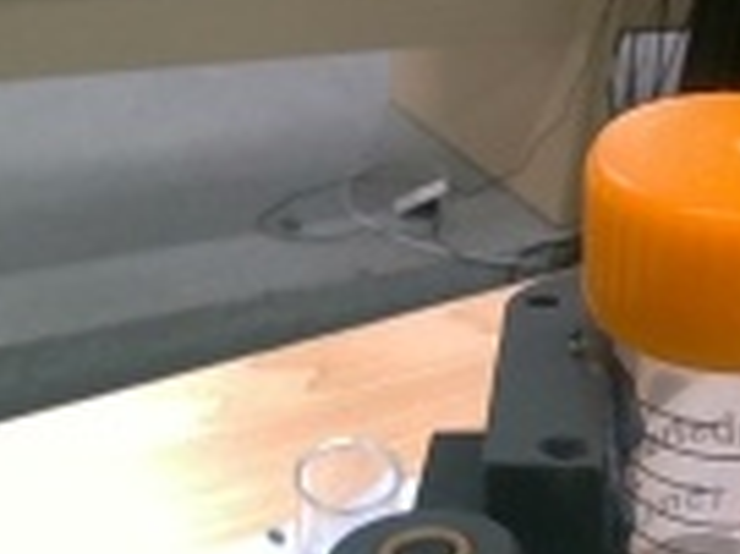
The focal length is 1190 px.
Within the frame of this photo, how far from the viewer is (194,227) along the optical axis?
6.107ft

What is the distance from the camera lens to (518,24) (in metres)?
1.723

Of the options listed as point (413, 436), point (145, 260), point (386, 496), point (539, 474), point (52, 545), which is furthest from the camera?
point (145, 260)

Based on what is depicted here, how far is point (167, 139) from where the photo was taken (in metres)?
2.127

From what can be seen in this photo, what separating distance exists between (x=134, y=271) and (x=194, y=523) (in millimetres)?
1430

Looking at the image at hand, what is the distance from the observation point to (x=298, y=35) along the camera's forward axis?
1.591m

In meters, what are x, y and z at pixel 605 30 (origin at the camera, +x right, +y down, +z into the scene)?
(0.348, -0.362, 1.740)

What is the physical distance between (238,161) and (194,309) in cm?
44.4

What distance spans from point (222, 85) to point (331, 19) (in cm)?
77.7

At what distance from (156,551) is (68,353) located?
1.307m

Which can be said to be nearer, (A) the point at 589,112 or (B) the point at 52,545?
(B) the point at 52,545

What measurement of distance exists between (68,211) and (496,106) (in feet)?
2.222

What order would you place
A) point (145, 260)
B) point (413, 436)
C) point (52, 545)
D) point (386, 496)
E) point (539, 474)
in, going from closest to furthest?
point (539, 474)
point (386, 496)
point (52, 545)
point (413, 436)
point (145, 260)

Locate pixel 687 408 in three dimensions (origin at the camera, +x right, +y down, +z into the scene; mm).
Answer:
(23, 10, 85)

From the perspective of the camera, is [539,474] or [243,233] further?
[243,233]

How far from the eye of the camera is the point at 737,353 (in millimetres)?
81

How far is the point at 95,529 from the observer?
13.58 inches

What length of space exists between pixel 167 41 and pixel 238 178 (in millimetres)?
508

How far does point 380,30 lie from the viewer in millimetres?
1635

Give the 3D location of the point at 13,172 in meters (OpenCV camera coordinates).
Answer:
(-0.537, -0.157, 1.982)

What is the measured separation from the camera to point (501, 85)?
194.4 cm

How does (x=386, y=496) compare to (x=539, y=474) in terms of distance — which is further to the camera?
(x=386, y=496)

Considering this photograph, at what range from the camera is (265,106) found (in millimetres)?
2263
